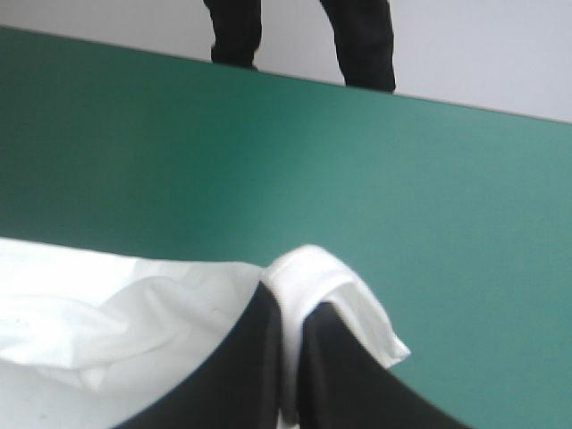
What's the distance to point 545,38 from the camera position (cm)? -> 146.3 cm.
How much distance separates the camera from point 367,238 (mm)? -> 451 mm.
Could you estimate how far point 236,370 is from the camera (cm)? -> 7.6 cm.
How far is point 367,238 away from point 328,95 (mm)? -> 188 mm.
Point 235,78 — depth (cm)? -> 55.2 cm.
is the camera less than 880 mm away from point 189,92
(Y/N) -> Y.
